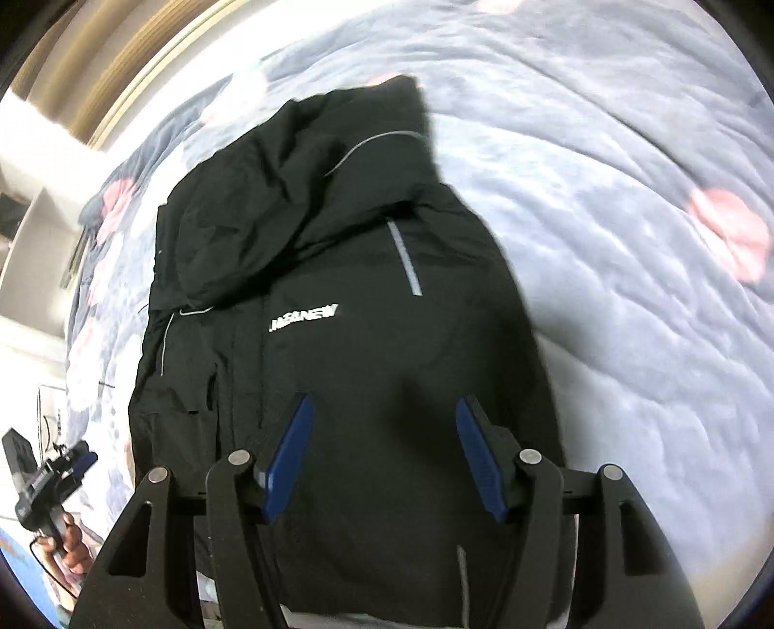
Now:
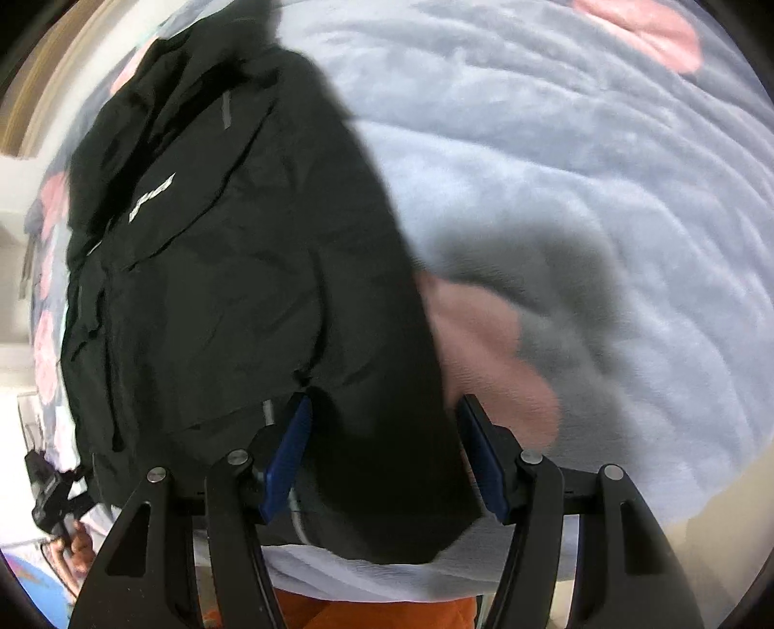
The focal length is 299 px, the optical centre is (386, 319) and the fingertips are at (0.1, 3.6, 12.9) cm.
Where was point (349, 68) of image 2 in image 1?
[533, 268]
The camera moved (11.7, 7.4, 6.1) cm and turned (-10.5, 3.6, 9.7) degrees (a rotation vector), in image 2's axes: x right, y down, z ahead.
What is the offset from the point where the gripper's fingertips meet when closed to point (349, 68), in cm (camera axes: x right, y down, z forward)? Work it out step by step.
Match in image 1: (533, 268)
Lens distortion: too large to triangulate
Depth ≈ 14.5 cm
Right of the camera ≈ -2.5 cm
Down from the camera ≈ -16.7 cm
Offset = (right, down, depth) - fingertips = (-2.5, -16.7, 14.5) - (0.1, 3.6, 12.9) = (-2.6, -20.3, 1.6) cm
Between the fingers? no
